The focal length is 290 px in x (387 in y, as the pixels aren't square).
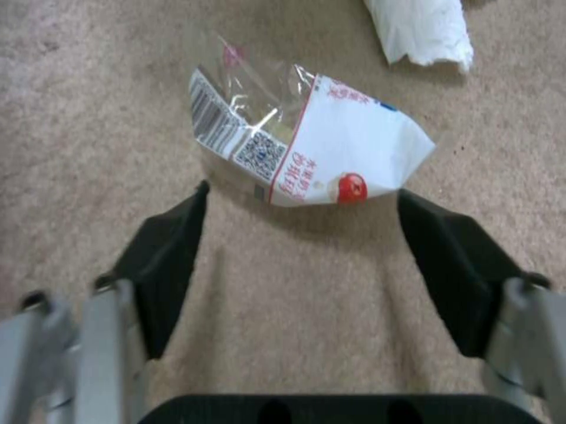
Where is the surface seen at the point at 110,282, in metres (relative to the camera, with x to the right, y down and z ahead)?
(-0.050, 0.015, 0.082)

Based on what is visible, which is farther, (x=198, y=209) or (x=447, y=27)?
(x=447, y=27)

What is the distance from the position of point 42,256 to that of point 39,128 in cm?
6.4

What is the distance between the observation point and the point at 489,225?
6.48 inches

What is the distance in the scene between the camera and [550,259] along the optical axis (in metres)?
0.16

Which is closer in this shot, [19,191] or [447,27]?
[19,191]

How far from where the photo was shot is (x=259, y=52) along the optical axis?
20.5cm

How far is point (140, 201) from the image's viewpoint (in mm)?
155

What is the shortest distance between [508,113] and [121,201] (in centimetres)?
25.4

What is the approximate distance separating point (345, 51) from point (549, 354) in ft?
0.61

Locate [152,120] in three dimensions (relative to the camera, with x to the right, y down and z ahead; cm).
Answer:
(-8.0, -4.2, 17.5)

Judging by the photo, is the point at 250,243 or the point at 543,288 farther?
the point at 250,243

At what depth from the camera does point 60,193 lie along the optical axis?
15.3 centimetres

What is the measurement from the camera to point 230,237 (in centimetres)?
15.2

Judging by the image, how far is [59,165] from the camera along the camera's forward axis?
0.16 meters

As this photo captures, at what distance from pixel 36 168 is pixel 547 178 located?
305 millimetres

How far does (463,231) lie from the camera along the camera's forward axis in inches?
3.97

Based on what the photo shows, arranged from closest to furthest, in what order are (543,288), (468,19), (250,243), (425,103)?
(543,288) → (250,243) → (425,103) → (468,19)

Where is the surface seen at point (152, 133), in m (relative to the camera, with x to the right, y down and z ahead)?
(-0.078, -0.035, 0.172)

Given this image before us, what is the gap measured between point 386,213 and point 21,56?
0.796 ft

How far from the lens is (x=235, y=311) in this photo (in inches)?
5.47

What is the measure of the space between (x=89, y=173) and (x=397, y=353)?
0.18 m

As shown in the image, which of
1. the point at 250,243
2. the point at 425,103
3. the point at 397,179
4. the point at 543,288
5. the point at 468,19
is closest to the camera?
the point at 543,288
